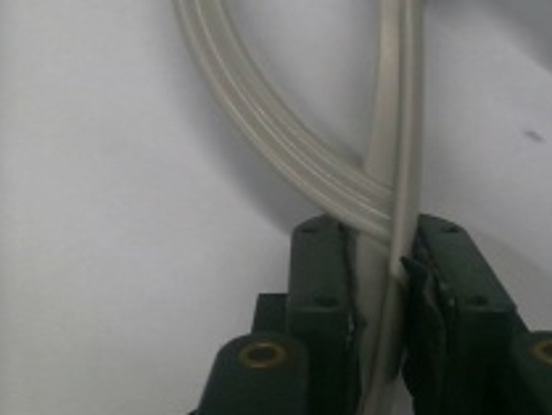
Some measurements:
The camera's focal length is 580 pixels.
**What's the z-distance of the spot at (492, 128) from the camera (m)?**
I'd say 0.116 m.

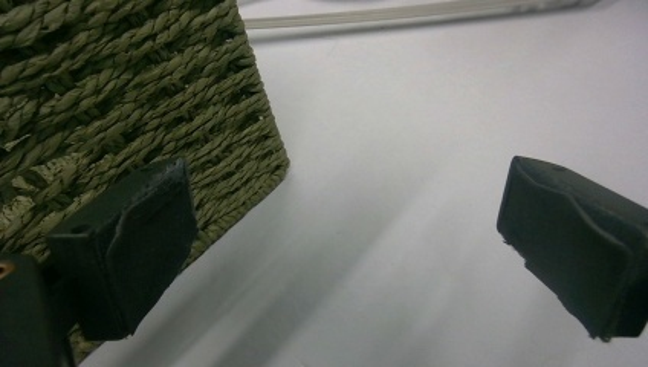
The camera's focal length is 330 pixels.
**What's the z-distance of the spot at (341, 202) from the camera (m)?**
I'd say 0.160 m.

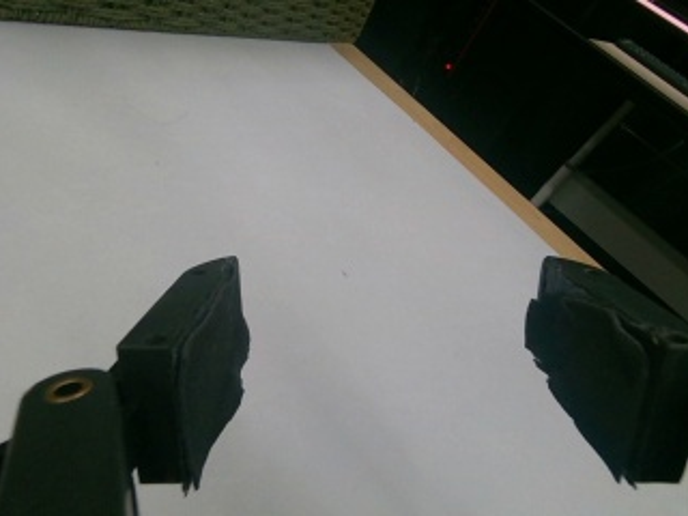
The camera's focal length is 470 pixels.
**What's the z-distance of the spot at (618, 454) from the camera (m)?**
I'd say 0.073 m.

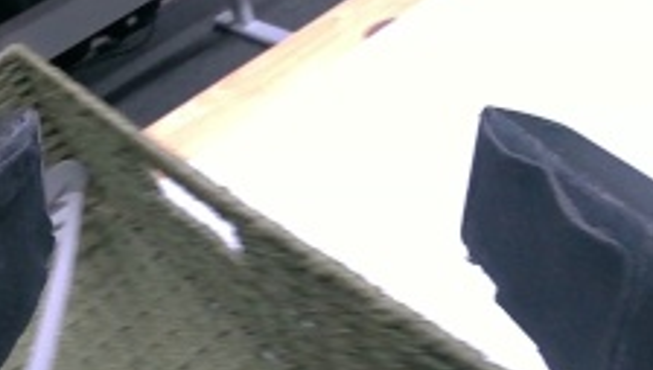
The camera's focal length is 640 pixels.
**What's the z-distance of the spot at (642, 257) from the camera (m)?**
I'd say 0.080 m.

